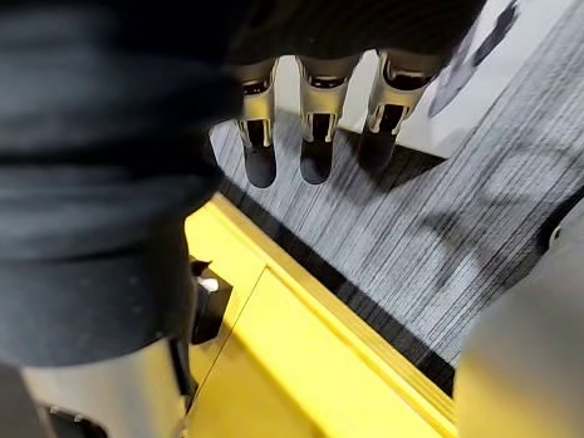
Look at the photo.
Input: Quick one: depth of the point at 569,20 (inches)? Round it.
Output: 18
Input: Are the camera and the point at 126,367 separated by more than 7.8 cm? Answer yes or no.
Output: No.
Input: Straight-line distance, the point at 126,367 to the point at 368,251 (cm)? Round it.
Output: 59
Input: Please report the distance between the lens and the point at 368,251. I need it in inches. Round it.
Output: 25
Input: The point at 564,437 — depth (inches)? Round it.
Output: 3
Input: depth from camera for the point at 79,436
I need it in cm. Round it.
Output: 6
